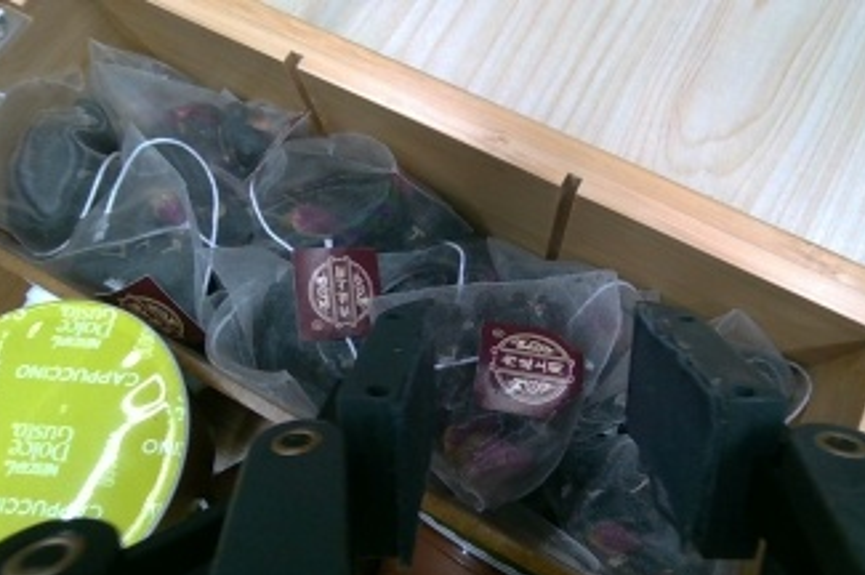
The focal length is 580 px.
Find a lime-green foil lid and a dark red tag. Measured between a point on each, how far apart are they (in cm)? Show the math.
Lime-green foil lid: pixel (54, 392), depth ≈ 10.0 cm
Dark red tag: pixel (530, 366), depth ≈ 11.2 cm
Difference across the image ≈ 8.4 cm
Depth difference = 11.2 − 10.0 = 1.2 cm
Distance = √(difference across the image² + depth difference²) = √(8.4² + 1.2²) = 8.5 cm
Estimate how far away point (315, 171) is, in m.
0.134
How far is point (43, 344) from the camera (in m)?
0.103
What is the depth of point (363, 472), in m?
0.073
